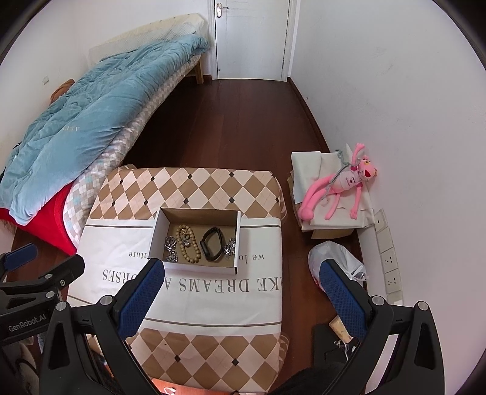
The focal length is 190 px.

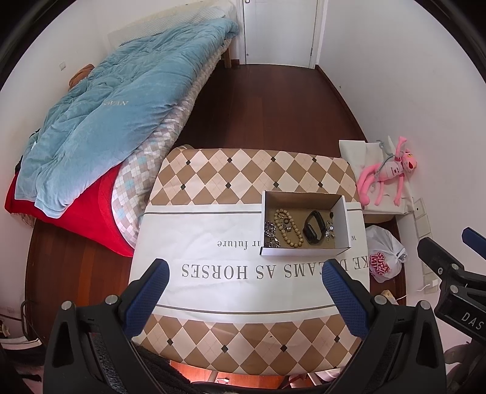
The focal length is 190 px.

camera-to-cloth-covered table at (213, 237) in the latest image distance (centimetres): 41
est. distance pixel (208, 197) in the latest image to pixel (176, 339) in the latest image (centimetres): 35
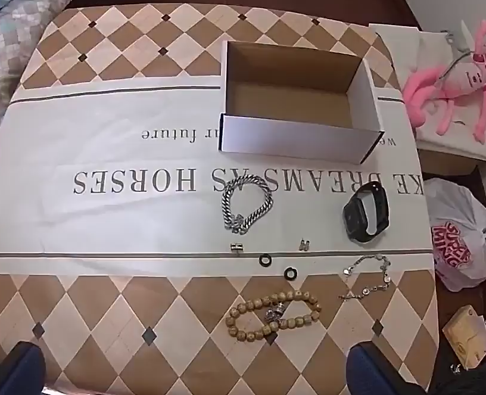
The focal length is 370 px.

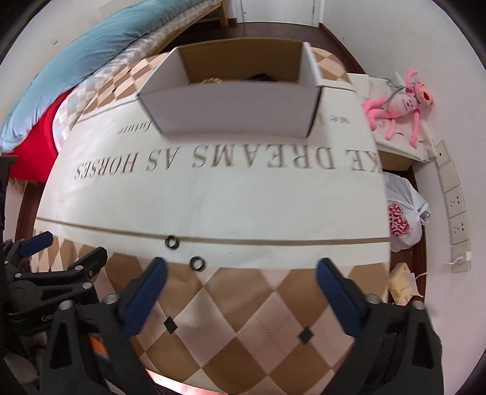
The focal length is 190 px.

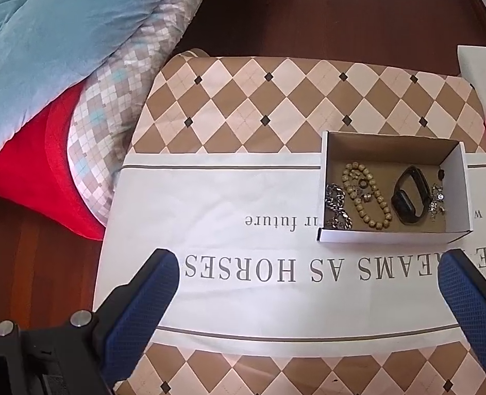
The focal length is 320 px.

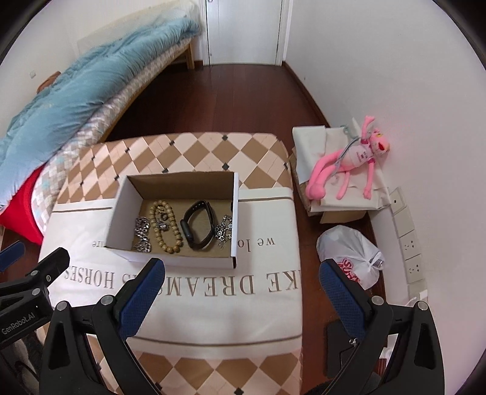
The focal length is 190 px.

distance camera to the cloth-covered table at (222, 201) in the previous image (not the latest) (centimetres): 43
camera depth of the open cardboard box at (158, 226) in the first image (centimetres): 38
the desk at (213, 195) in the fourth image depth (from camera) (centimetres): 18
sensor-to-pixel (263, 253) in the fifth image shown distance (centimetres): 40
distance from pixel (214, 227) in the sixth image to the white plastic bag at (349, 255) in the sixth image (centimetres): 51
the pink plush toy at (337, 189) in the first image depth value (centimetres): 78
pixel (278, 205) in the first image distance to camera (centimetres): 48
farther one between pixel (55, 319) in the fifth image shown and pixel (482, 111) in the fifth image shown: pixel (55, 319) in the fifth image shown
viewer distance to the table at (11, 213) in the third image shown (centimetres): 37
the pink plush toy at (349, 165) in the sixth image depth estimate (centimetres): 65
